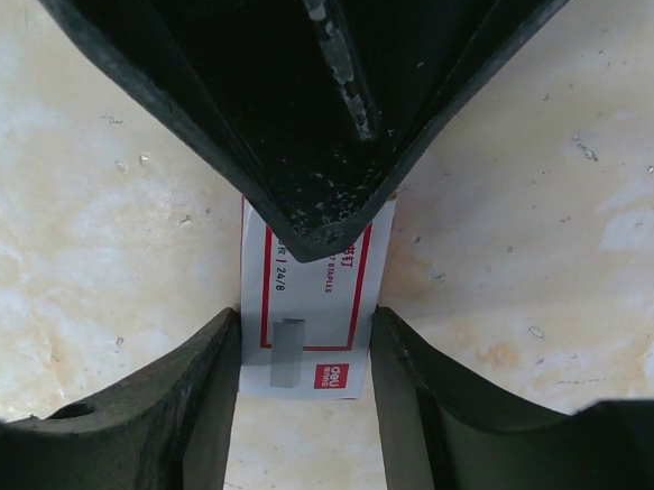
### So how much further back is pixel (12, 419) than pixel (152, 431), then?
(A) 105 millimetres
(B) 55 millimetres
A

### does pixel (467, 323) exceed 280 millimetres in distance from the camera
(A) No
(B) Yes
A

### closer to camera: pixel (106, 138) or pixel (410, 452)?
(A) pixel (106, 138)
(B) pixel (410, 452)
B

